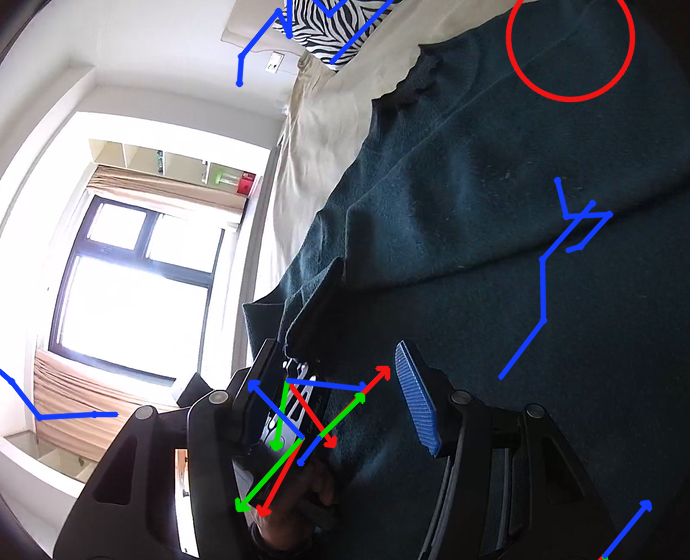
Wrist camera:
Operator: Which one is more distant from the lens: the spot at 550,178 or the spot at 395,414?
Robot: The spot at 395,414.
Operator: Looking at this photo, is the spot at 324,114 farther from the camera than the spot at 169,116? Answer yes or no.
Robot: No.
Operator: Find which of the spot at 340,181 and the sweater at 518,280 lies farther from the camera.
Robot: The spot at 340,181.
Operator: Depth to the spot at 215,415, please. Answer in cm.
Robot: 6.7 centimetres.
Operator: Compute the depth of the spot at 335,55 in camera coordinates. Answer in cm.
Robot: 48.7 centimetres.
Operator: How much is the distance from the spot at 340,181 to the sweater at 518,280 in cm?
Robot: 24.2 centimetres.
